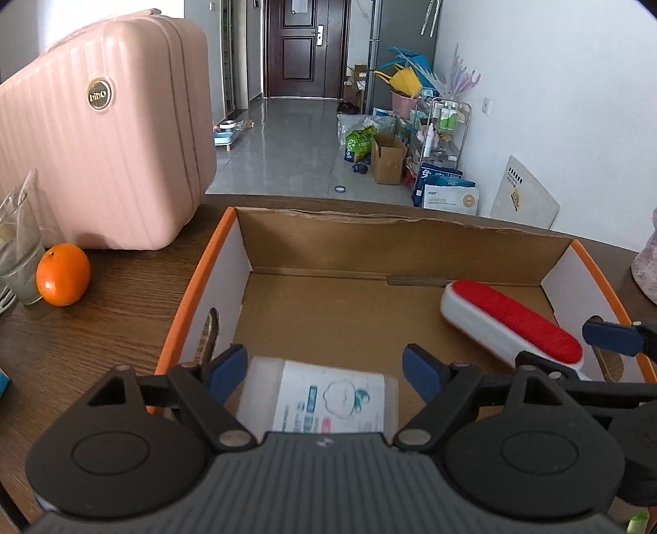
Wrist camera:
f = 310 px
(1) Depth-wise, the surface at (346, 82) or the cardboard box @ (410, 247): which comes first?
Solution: The cardboard box @ (410, 247) is closest.
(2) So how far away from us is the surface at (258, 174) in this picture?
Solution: Approximately 214.9 centimetres.
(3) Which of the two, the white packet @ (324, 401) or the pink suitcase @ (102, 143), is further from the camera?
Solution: I think the pink suitcase.
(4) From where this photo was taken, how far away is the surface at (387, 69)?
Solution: I'd say 213.0 centimetres.
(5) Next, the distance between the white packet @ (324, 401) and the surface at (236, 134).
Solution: Estimated: 289.9 centimetres.
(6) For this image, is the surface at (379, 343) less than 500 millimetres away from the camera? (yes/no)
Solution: Yes.
